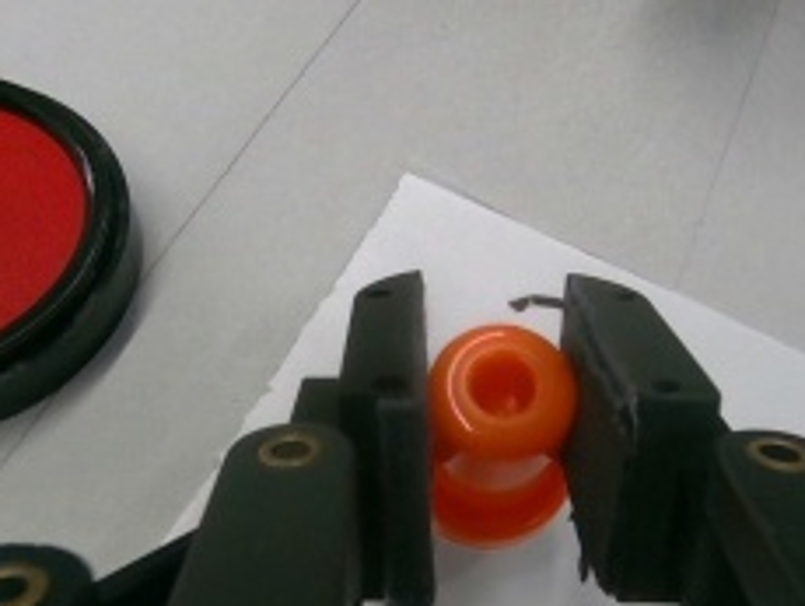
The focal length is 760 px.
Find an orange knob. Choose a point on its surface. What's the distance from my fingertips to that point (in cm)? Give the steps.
Where the fingertips would meet: pixel (474, 380), depth ≈ 10.8 cm
Orange knob: pixel (498, 373), depth ≈ 10.3 cm
Ahead = object depth - fingertip depth = 10.3 - 10.8 = -0.5 cm
Right of the fingertips ≈ 0.3 cm
Down from the fingertips ≈ -0.1 cm
Straight-line distance = sqrt(ahead^2 + right^2 + down^2) = sqrt((-0.5)^2 + 0.3^2 + (-0.1)^2) = 0.6 cm
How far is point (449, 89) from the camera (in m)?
0.17
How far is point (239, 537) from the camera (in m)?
0.06
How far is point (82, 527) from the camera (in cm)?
11.8
